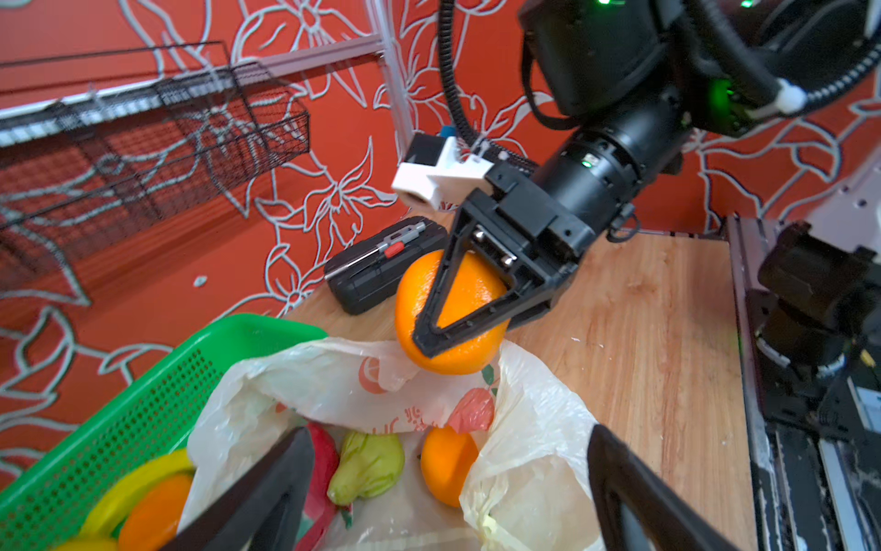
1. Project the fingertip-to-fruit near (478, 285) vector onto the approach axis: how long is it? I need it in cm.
Approximately 9.5 centimetres.
